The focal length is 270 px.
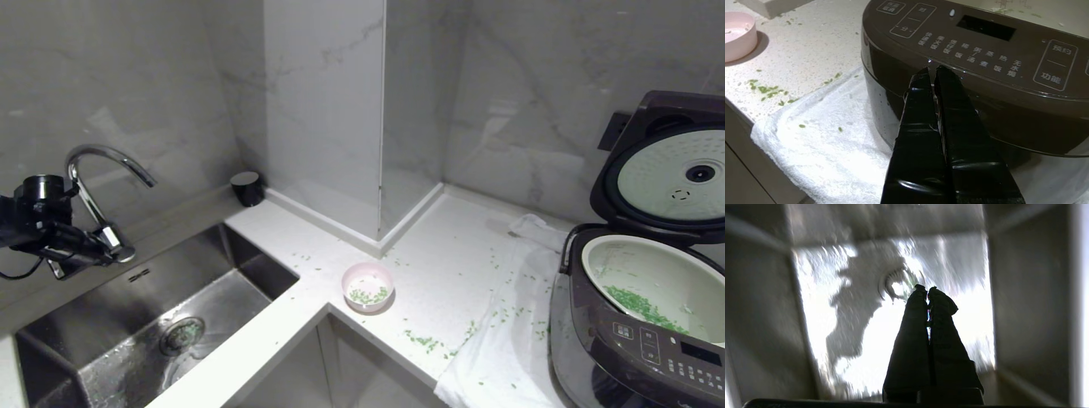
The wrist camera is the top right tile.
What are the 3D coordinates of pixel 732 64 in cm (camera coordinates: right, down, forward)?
(-31.7, -6.8, 49.5)

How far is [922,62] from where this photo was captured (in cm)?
18.8

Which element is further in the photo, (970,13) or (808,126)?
(808,126)

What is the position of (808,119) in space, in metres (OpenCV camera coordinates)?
(-0.143, 0.025, 0.396)

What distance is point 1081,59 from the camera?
0.575 ft

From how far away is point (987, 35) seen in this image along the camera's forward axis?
0.650 feet

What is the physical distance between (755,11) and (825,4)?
158mm

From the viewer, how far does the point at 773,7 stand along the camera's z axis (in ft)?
1.952

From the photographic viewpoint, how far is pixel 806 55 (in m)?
0.512

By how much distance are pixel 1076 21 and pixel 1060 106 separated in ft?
1.003

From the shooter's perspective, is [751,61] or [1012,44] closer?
[1012,44]

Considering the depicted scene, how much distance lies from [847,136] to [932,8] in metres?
0.222

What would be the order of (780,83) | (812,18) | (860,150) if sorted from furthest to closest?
(812,18)
(780,83)
(860,150)

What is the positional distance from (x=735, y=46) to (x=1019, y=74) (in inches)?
19.18

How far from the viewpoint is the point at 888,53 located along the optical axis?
0.200 metres

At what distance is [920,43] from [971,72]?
46 mm

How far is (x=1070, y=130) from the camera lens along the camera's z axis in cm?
16.2

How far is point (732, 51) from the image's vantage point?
1.573 ft

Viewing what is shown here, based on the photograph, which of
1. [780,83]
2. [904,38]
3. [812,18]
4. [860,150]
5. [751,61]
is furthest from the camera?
[812,18]

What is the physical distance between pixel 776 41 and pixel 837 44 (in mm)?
125

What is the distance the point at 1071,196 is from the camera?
223mm

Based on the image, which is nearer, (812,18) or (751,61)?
(751,61)

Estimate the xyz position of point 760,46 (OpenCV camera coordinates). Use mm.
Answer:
(-289, -110, 533)
